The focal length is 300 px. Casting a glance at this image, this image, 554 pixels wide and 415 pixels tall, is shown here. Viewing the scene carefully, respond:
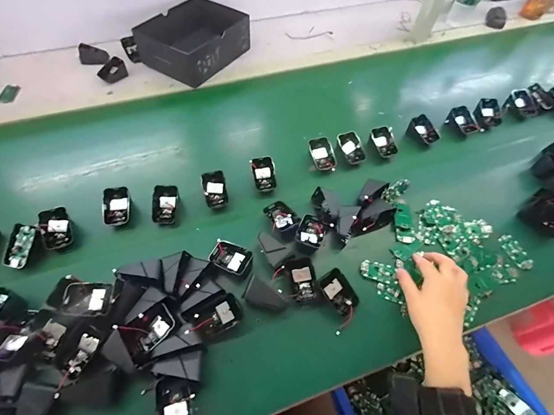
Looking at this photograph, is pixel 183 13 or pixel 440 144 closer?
pixel 440 144

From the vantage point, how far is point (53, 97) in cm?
71.1

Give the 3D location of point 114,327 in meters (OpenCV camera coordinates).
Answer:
(-0.220, 0.163, 0.392)

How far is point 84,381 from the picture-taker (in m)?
0.38

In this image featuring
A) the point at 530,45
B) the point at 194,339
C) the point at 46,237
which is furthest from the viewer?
the point at 530,45

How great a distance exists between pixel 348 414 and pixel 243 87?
2.587ft

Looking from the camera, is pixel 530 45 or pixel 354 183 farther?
pixel 530 45

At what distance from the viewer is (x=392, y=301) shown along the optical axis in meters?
0.48

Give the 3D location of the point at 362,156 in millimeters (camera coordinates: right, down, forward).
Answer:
(176, -106, 616)

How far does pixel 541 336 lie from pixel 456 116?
0.94 meters

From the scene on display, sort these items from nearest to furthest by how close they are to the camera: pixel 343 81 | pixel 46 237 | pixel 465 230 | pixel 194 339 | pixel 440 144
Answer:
pixel 194 339
pixel 46 237
pixel 465 230
pixel 440 144
pixel 343 81

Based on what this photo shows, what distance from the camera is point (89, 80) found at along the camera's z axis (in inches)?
28.90

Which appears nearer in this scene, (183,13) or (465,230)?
(465,230)

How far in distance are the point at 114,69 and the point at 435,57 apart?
91.1 centimetres

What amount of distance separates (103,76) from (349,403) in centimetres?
95.7

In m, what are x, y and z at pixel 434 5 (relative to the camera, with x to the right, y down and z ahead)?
(0.424, -0.545, 0.810)

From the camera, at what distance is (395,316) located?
47.0cm

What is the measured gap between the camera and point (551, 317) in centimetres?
105.4

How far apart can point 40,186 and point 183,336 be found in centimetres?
60.6

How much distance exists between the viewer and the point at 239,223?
1.801 ft

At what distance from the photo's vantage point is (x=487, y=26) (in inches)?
38.47

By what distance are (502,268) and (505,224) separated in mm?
107

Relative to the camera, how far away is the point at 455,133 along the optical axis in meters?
0.70
